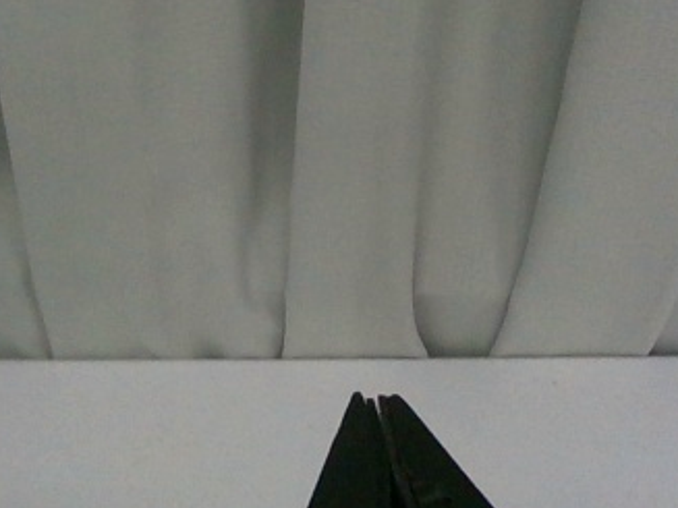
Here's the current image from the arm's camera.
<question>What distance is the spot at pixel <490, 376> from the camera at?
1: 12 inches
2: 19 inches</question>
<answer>2</answer>
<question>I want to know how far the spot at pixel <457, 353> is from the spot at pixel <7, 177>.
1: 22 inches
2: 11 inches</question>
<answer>2</answer>
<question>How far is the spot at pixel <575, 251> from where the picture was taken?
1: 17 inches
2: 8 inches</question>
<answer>1</answer>
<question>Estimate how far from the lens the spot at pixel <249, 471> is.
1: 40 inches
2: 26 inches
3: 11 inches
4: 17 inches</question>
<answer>4</answer>
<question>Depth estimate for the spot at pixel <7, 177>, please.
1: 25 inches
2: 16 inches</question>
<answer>2</answer>
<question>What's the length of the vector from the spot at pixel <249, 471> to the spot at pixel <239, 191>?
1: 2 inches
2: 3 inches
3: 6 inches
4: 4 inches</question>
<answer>3</answer>
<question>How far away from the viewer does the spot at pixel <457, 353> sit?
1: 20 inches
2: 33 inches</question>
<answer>1</answer>
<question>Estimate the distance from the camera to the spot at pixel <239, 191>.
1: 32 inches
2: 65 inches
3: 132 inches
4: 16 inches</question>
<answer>4</answer>
